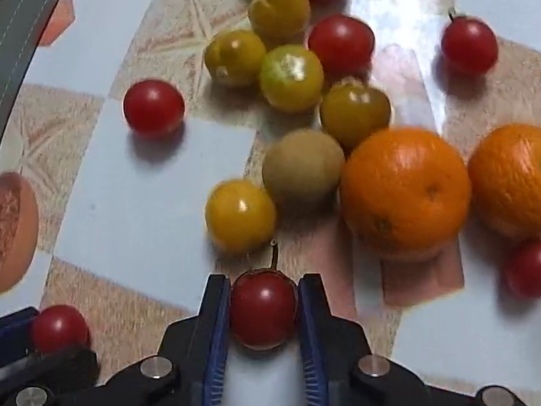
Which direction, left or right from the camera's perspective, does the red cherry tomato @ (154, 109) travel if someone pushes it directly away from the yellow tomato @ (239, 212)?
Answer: left
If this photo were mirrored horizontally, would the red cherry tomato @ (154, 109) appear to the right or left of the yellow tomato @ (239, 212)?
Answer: right
